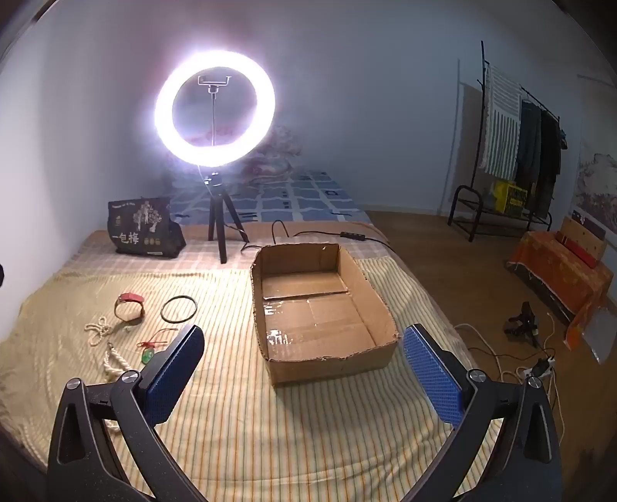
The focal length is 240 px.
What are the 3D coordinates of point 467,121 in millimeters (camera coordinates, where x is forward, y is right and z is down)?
(1506, 1482, -1218)

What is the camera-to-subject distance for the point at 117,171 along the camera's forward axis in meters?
0.71

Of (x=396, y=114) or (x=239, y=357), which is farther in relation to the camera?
(x=396, y=114)

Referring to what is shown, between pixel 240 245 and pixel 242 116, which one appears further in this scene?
pixel 240 245

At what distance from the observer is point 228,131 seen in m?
0.43

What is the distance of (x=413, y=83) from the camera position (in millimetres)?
1359

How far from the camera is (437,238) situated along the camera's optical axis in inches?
59.49

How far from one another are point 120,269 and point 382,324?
1.918 feet

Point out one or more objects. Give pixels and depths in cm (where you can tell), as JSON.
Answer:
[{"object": "clothes rack", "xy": [517, 154]}, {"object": "watch", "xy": [130, 306]}, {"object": "empty cardboard box", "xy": [380, 304], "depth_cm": 32.5}]

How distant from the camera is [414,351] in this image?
0.09m

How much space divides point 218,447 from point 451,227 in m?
2.10

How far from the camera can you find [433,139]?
1.62 metres

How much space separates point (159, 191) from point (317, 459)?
1.35 metres

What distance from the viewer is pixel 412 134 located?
1593 millimetres

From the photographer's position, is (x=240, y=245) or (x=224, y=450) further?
(x=240, y=245)

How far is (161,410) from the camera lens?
0.06 metres

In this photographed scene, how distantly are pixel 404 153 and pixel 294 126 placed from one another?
0.91 meters

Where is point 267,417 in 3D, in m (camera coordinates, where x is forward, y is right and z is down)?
(0.227, -0.042, 0.185)
